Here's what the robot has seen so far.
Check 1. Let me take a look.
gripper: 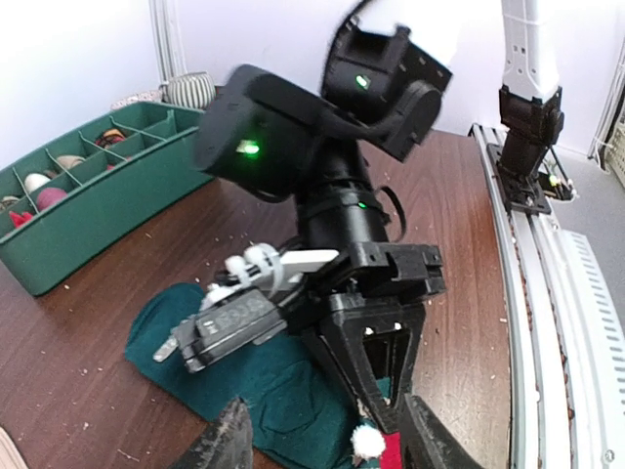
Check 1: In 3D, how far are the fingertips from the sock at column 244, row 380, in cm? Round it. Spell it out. thirteen centimetres
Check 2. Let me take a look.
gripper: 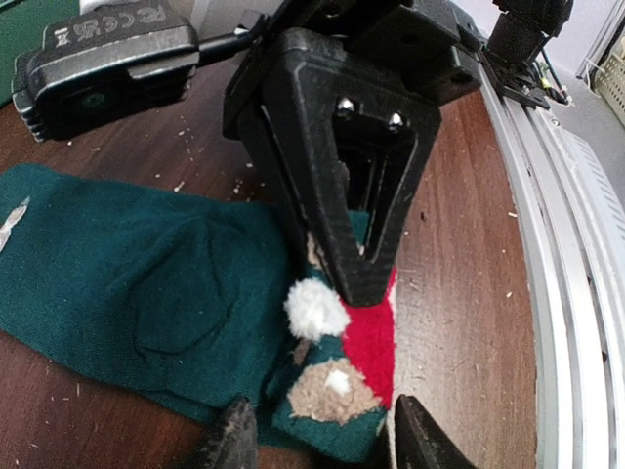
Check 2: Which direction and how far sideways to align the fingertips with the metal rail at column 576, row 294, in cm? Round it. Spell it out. fourteen centimetres right
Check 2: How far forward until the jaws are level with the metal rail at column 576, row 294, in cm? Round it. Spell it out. six centimetres
